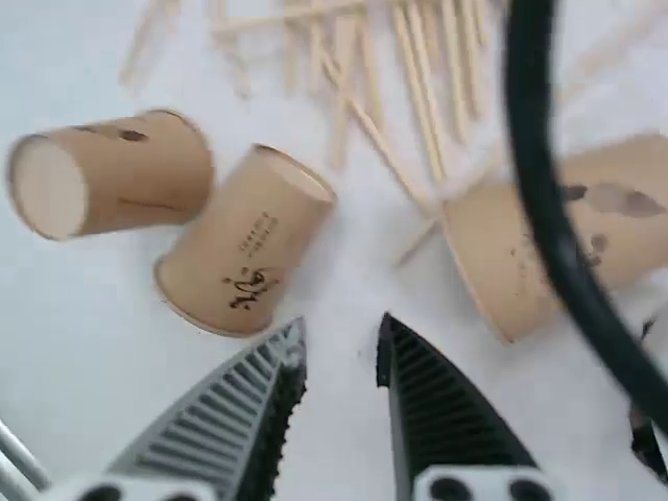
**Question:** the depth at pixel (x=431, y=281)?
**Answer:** About 26 cm from the camera.

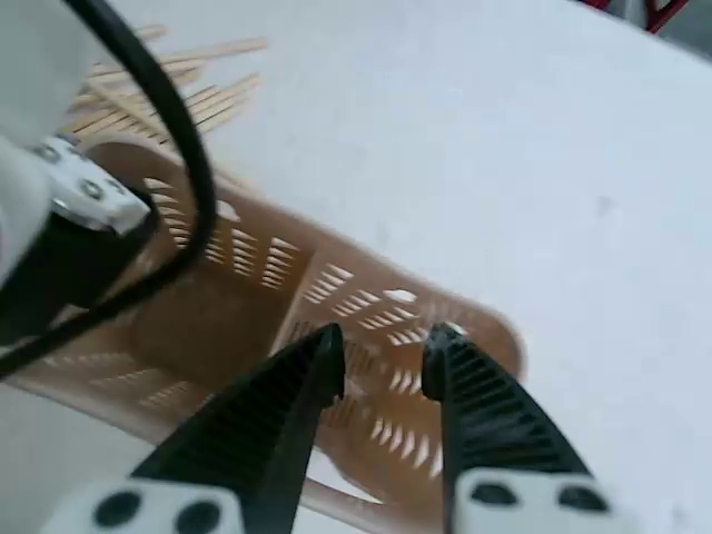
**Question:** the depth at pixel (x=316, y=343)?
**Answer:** About 13 cm from the camera.

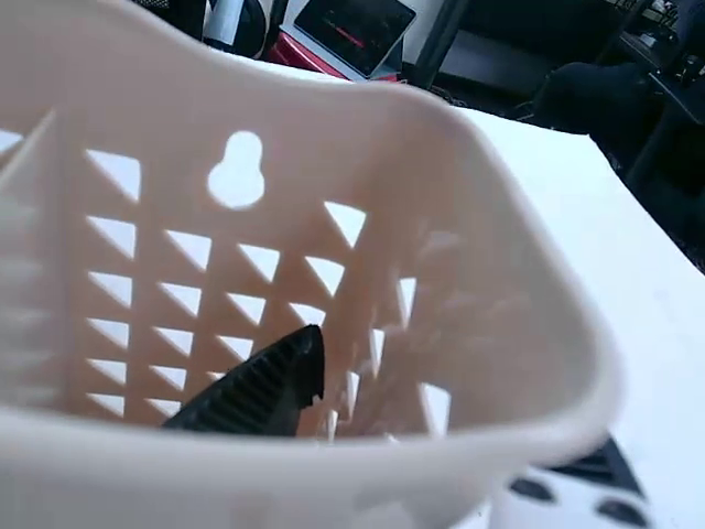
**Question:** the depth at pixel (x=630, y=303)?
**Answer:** About 32 cm from the camera.

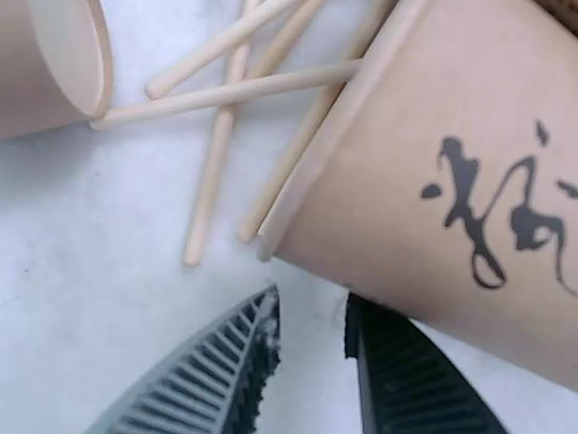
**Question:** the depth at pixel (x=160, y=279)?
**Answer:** About 16 cm from the camera.

